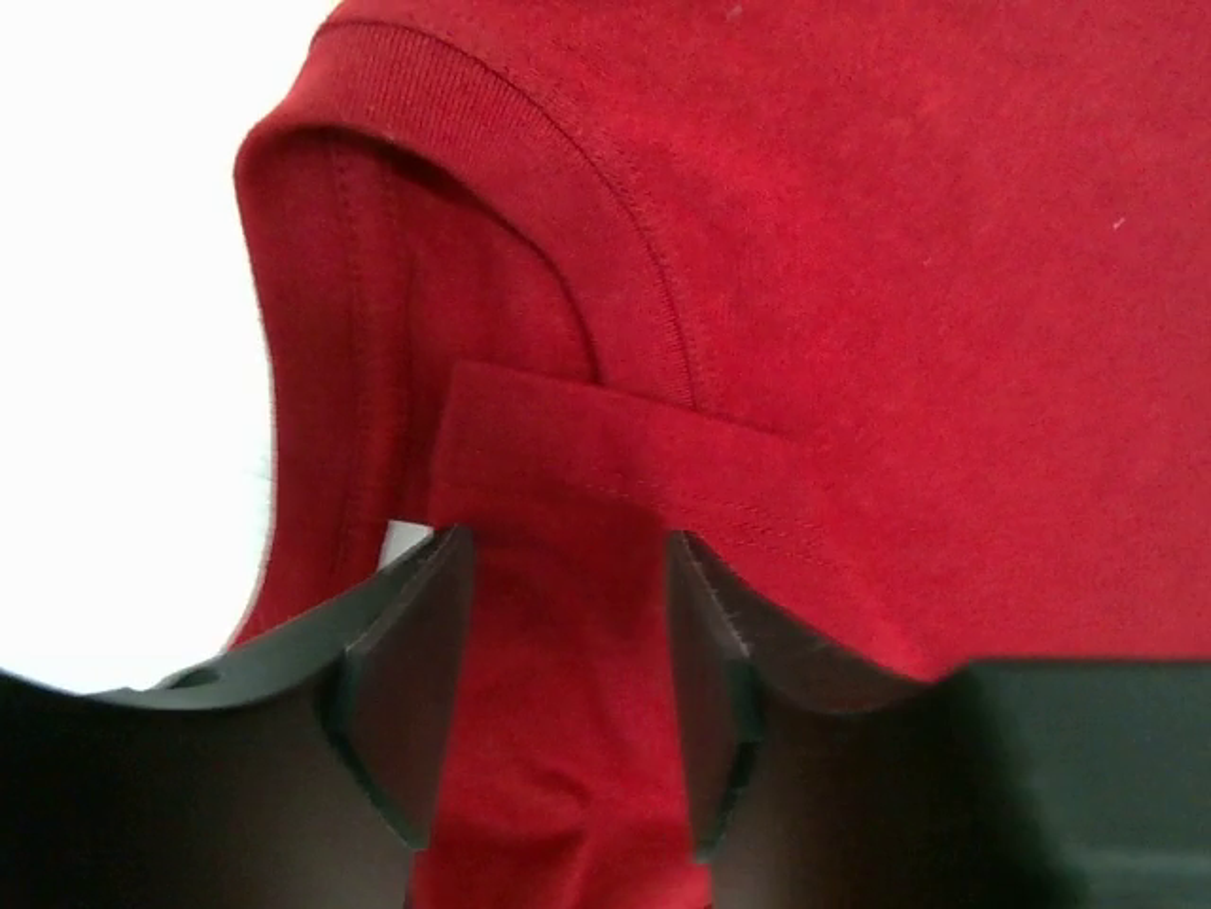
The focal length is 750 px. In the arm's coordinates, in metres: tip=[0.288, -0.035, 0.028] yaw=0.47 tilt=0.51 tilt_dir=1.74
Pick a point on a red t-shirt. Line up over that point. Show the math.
Red t-shirt: at (829, 288)
Where the gripper would land: (558, 519)
Gap right in the picture ≈ 0.058 m
Gap up in the picture ≈ 0.047 m
Picture right, in the arm's axes = (cos(yaw), sin(yaw)) = (cos(0.47), sin(0.47)) = (0.892, 0.453)
Picture up, in the arm's axes = (-sin(yaw), cos(yaw)) = (-0.453, 0.892)
Move = gap right × picture right + gap up × picture up = 0.058 × (0.892, 0.453) + 0.047 × (-0.453, 0.892) = (0.030, 0.068) m
Target = tip + move = (0.288, -0.035) + (0.030, 0.068) = (0.318, 0.033) m
Length of the move = √(0.030² + 0.068²) = 0.074 m
Lined up to begin with (within 0.02 m)? 0.074 ≥ 0.02, so no
